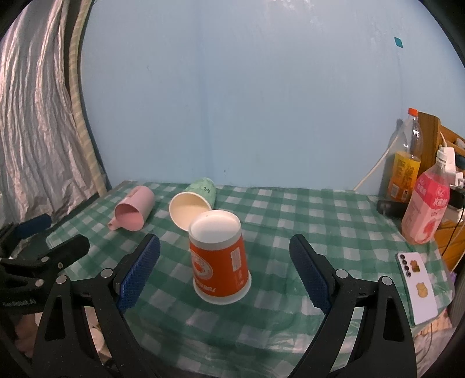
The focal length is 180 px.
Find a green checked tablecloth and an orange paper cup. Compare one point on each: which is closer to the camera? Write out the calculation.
Green checked tablecloth: at (291, 221), depth ≈ 35.6 cm
Orange paper cup: at (218, 257), depth ≈ 17.7 cm
Depths: 17.7 < 35.6
Closer: orange paper cup
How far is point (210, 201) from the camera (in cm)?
34.1
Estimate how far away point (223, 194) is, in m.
0.48
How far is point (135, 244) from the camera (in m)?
0.32
